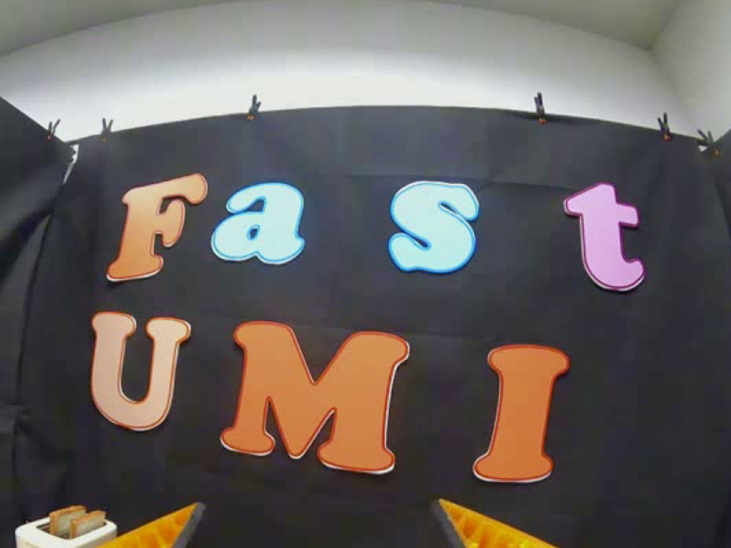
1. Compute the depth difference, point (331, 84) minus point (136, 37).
-32.8 centimetres.
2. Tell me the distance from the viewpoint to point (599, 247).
87.0 centimetres.
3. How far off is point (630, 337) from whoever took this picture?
77.7 centimetres.
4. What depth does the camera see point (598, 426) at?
71.3 centimetres.
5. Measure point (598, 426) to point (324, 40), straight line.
155.9 centimetres.
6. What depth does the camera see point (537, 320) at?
81.5 centimetres.
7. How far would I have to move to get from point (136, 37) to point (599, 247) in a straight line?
207.0 centimetres.
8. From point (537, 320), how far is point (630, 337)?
20.3 centimetres.
